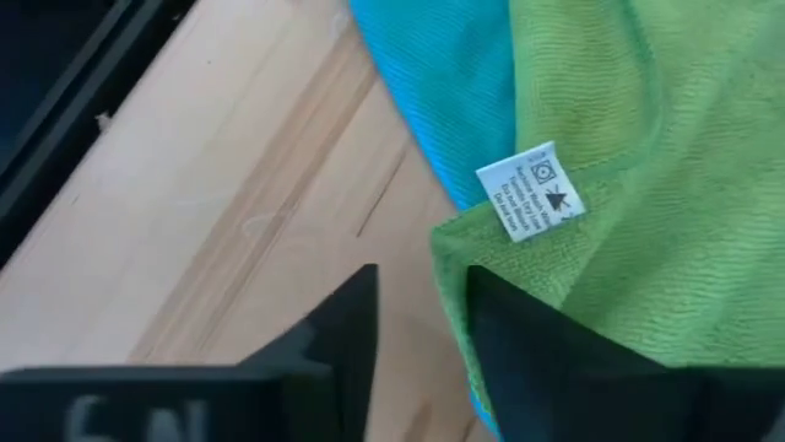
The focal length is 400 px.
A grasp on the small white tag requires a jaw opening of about 1 in.
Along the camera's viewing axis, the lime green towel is 5 in out.
